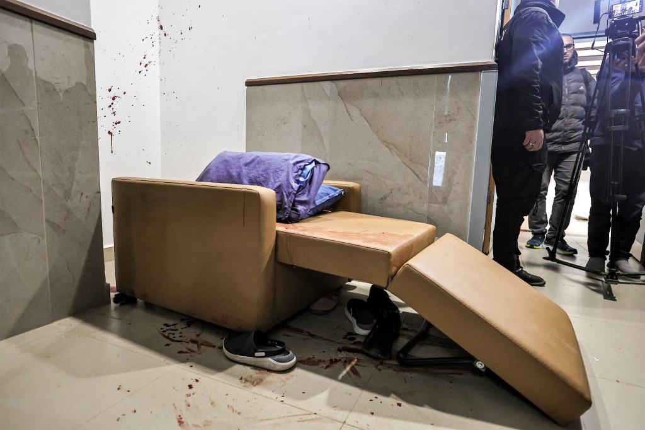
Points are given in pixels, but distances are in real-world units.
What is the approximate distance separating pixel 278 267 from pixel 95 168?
93cm

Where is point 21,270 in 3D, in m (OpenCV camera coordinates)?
(-1.12, 0.20, 1.40)

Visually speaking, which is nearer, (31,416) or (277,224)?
(31,416)

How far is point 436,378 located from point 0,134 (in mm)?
1685

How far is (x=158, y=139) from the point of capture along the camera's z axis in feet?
9.25

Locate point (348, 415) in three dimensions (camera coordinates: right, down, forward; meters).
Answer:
(0.07, 0.54, 1.01)

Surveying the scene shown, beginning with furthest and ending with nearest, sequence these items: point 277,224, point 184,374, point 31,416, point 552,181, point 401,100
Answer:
point 552,181, point 401,100, point 277,224, point 184,374, point 31,416

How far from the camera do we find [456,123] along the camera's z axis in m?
2.05

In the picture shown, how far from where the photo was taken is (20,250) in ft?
4.57

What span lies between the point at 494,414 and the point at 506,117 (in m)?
1.56

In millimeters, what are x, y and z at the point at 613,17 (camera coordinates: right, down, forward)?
(1567, -1059, 2025)

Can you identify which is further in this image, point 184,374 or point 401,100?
point 401,100

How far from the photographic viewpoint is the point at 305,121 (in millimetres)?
2451

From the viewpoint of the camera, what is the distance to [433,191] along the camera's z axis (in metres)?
2.13

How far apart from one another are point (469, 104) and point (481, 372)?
54.4 inches

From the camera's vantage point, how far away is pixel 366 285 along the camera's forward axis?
2.11m

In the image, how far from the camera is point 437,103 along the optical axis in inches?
81.9

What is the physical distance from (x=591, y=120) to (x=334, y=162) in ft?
5.83

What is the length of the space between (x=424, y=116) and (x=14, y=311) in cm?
206

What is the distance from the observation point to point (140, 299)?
171 centimetres

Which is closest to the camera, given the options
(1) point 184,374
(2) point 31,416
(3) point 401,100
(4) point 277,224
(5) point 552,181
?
(2) point 31,416

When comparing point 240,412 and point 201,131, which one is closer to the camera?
point 240,412

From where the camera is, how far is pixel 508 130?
6.72ft
